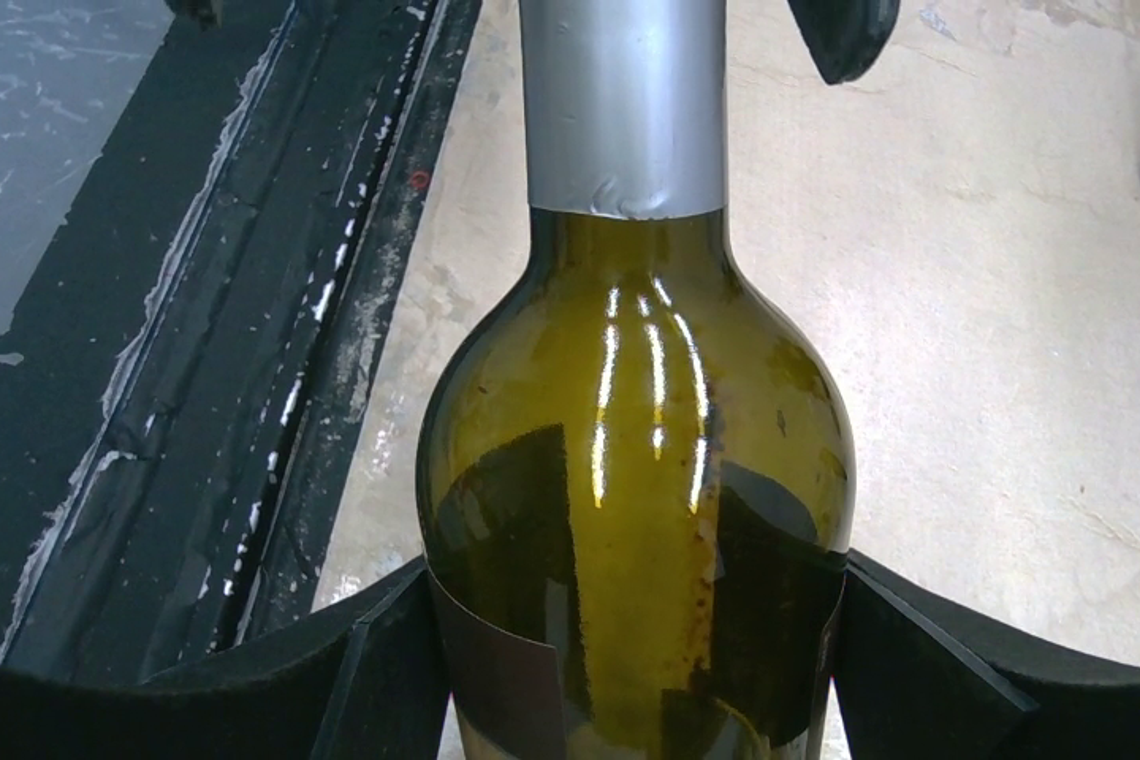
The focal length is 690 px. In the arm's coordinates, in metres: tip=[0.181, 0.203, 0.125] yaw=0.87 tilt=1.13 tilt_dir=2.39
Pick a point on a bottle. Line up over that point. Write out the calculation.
Bottle: at (638, 471)
Spot straight below the gripper: (642, 557)
Offset right in the image ≈ -0.008 m
Offset up in the image ≈ 0.001 m
Image right, in the arm's axes = (cos(yaw), sin(yaw)) = (cos(0.87), sin(0.87)) = (0.645, 0.764)
Image up, in the arm's axes = (-sin(yaw), cos(yaw)) = (-0.764, 0.645)
Move = offset right * image right + offset up * image up = -0.008 * (0.645, 0.764) + 0.001 * (-0.764, 0.645) = (-0.006, -0.005) m
Goal = tip + move = (0.181, 0.203) + (-0.006, -0.005) = (0.175, 0.198) m
Distance to move = sqrt((-0.006)^2 + (-0.005)^2) = 0.008 m
Lined up already (within 0.02 m)? 0.008 < 0.02, so yes
